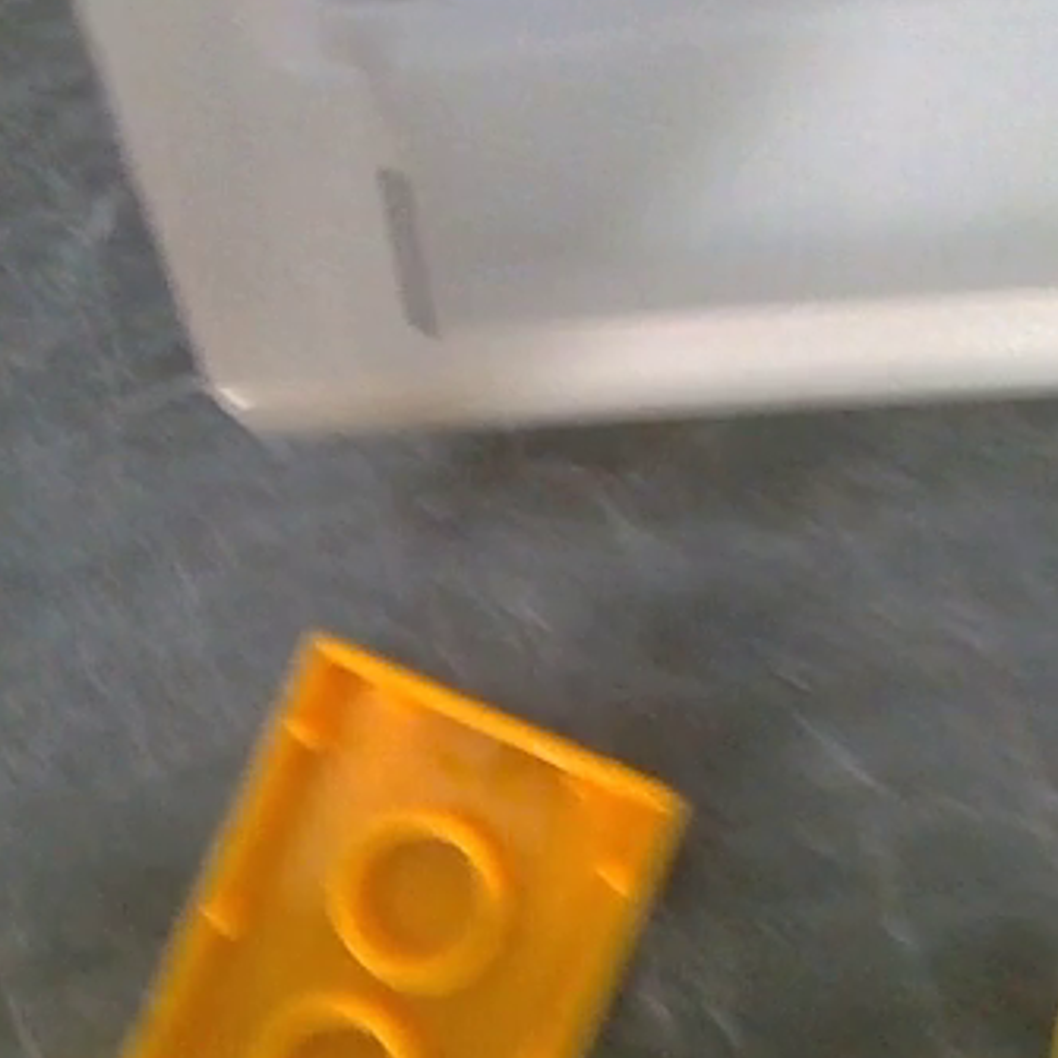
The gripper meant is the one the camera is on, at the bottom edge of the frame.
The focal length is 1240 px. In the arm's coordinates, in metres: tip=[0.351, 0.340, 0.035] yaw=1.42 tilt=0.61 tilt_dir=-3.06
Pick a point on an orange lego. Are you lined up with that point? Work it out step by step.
Orange lego: at (355, 1034)
Spot straight below the gripper: (503, 1012)
Offset right in the picture ≈ -0.012 m
Offset up in the picture ≈ -0.002 m
Picture right, in the arm's axes = (cos(yaw), sin(yaw)) = (cos(1.42), sin(1.42)) = (0.150, 0.989)
Picture up, in the arm's axes = (-sin(yaw), cos(yaw)) = (-0.989, 0.150)
Move = offset right · picture right + offset up · picture up = -0.012 · (0.150, 0.989) + (-0.002) · (-0.989, 0.150) = (0.000, -0.012) m
Goal = tip + move = (0.351, 0.340) + (0.000, -0.012) = (0.351, 0.328) m
Distance to move = √(0.000² + (-0.012)²) = 0.012 m
Lined up (within 0.02 m)? 0.012 < 0.02, so yes
